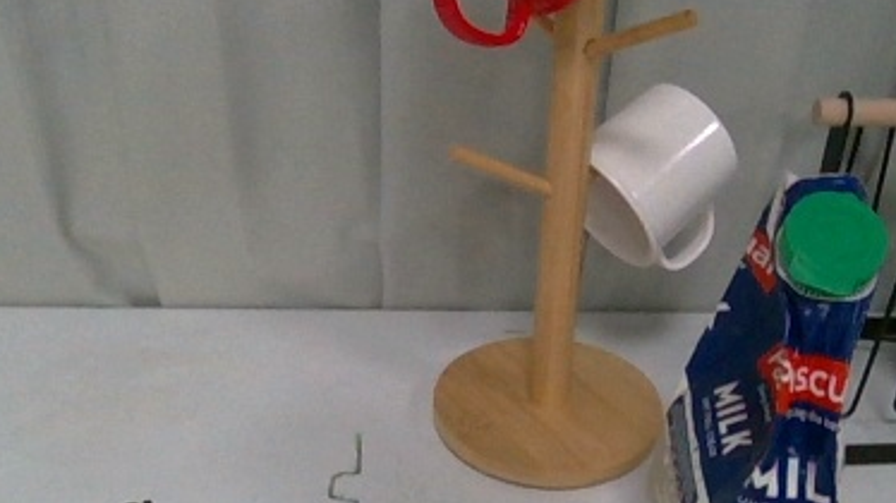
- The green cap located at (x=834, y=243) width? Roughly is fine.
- approx. 31 millimeters
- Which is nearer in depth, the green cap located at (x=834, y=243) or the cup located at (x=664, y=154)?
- the green cap
